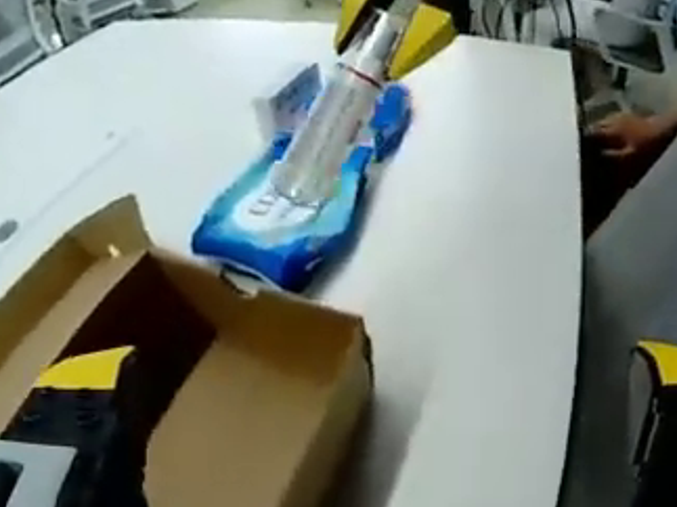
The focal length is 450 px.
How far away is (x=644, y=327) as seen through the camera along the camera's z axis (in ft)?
0.835

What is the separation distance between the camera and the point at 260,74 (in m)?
0.652

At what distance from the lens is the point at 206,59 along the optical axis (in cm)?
72.0

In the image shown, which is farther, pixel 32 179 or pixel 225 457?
pixel 32 179

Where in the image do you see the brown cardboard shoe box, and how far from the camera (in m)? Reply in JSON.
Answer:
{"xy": [229, 438], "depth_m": 0.273}

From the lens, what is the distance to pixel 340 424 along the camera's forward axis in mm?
219

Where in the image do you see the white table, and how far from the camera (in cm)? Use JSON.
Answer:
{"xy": [481, 269], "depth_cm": 35.5}

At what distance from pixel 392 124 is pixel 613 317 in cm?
30.5

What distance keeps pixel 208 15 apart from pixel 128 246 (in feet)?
12.482

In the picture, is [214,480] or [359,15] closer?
[359,15]

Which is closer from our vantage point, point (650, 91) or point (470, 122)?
point (470, 122)

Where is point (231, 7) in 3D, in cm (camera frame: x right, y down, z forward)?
(-102.9, -215.0, 346.4)

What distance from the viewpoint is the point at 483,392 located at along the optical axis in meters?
0.282

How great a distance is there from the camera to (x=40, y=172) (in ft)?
1.689

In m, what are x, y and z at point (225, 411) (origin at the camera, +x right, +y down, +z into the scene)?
(-0.079, 0.112, 0.287)

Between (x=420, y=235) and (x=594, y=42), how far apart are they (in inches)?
59.64

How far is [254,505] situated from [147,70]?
29.42 inches

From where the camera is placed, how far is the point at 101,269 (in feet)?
1.082

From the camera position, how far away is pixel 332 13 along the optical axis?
3.041 meters
